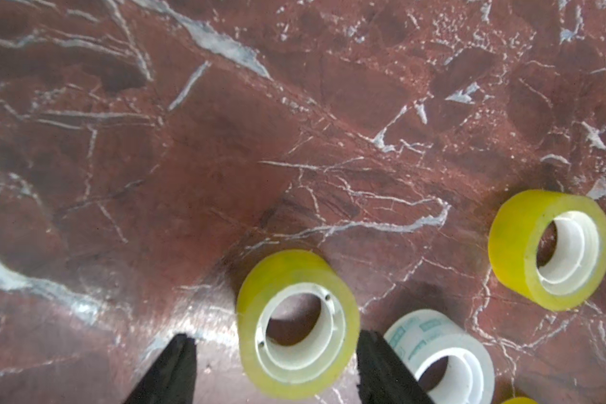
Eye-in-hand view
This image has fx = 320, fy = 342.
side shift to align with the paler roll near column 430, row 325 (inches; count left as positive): -3
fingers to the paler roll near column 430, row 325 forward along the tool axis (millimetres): 33
